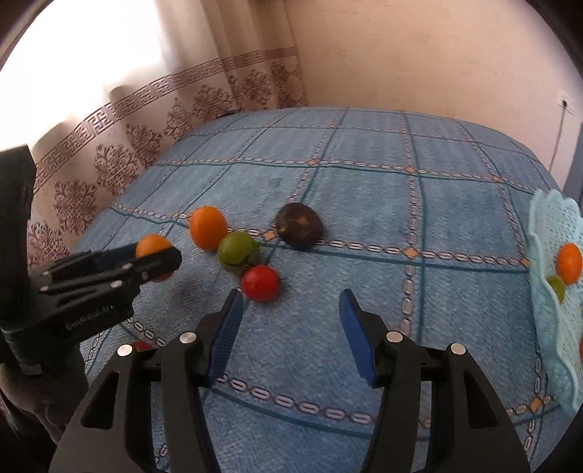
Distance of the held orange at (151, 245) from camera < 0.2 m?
yep
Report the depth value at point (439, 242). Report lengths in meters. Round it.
That's 0.16 m.
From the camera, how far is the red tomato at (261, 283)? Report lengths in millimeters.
Roughly 152 mm.
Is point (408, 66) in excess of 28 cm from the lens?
yep
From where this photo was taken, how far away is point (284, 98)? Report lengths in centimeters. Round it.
Roughly 98 cm.
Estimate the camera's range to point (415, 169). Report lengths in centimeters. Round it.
Depth: 23 cm.
